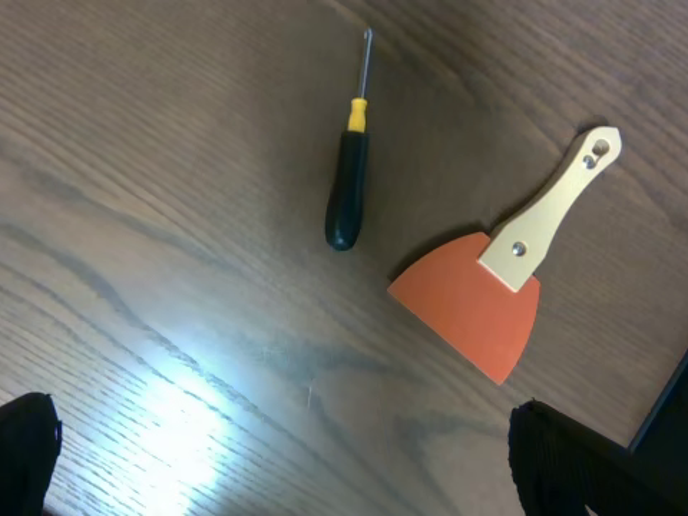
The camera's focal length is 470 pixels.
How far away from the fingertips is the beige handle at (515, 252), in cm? 26.0 cm from the fingertips.
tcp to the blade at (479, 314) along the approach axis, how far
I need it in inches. Close to 7.3 in.
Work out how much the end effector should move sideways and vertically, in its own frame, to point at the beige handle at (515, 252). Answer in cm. The sideways and vertical offset from the gripper's axis to the beige handle at (515, 252) is 15.0 cm to the right and 5.8 cm down.
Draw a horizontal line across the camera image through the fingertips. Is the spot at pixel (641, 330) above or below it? The spot at pixel (641, 330) appears above the fingertips in the camera image.
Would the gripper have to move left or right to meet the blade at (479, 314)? That's right.
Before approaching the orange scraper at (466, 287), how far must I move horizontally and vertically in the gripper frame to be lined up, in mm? Move 116 mm to the right and 77 mm down.
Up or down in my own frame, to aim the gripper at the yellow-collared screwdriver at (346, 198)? Move down.
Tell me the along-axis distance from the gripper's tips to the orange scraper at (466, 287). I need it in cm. 19.2 cm.
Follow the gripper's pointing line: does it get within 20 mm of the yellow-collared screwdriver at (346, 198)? No.
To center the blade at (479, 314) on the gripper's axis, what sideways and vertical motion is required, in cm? Aligning the claw with the blade at (479, 314) in the end effector's frame takes 12.5 cm to the right and 9.3 cm down.
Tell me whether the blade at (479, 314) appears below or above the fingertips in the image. In the image, the blade at (479, 314) is above the fingertips.
